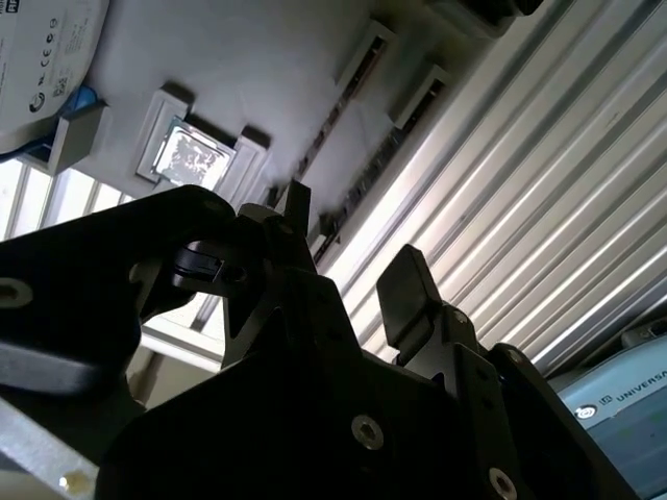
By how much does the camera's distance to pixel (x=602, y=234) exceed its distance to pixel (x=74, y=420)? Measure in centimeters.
I'd say 22.3 cm.
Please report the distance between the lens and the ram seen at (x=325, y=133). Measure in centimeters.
About 23.3 cm.
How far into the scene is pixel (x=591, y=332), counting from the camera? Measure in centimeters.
Maybe 33.1 cm.
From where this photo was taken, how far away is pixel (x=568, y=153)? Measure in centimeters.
About 25.3 cm.
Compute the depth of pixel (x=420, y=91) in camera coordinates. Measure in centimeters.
Around 20.5 cm.
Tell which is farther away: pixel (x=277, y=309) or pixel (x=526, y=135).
Pixel (x=526, y=135), by depth.
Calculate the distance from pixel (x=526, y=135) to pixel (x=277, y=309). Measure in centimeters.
I get 21.6 cm.
